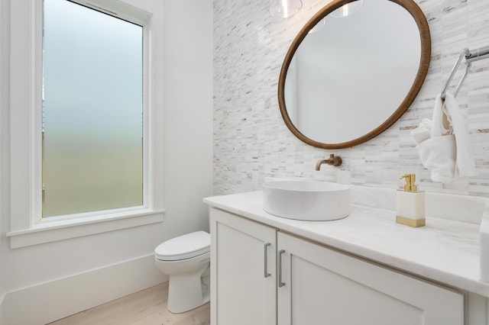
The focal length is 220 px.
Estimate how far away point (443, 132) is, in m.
0.614
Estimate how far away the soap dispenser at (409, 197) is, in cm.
72.8
